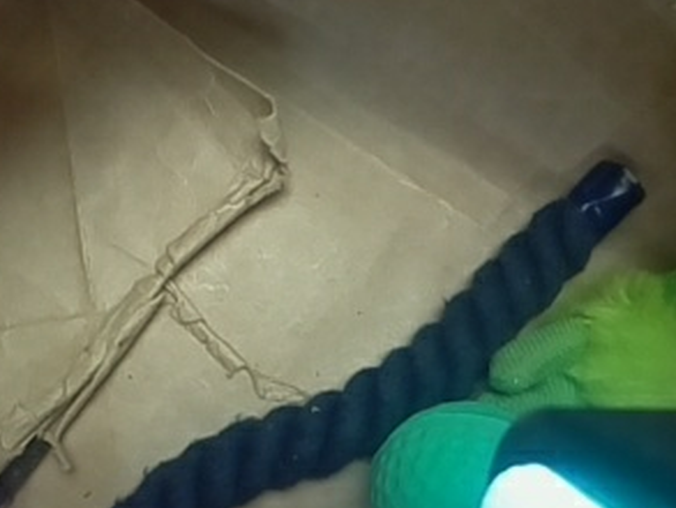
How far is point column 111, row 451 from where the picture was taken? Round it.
Approximately 18 centimetres.
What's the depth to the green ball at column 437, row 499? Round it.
Approximately 15 centimetres.
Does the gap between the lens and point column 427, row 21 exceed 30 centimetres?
No.
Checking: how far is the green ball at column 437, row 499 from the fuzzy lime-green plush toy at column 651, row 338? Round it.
Approximately 6 centimetres.
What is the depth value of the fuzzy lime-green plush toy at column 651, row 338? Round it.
Approximately 17 centimetres.
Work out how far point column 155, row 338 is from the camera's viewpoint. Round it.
Approximately 18 centimetres.
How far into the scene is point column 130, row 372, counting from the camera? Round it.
Approximately 18 centimetres.
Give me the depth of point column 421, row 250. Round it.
Approximately 20 centimetres.
